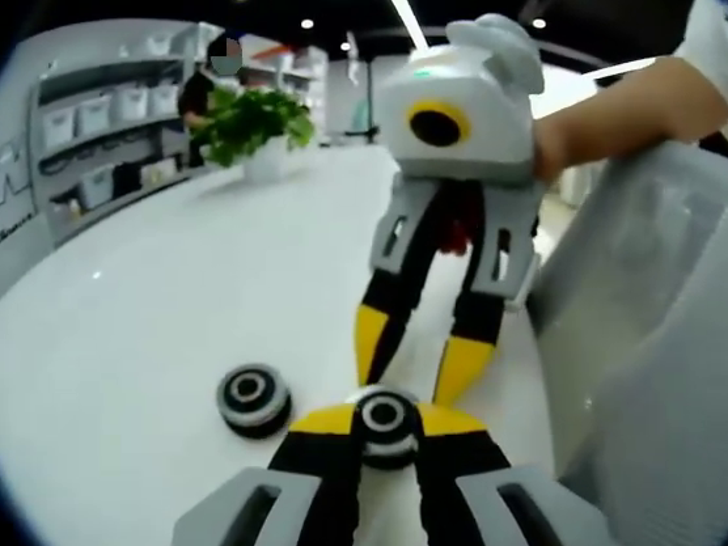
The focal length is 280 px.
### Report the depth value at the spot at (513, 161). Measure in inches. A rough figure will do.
4 in.

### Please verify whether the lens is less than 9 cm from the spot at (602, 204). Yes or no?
No.

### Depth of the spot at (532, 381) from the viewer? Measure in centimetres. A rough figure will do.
15 cm.

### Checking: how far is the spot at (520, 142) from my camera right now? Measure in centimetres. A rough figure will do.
9 cm.

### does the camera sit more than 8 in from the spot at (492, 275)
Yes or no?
No.

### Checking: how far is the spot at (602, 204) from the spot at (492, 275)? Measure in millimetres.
164 mm.

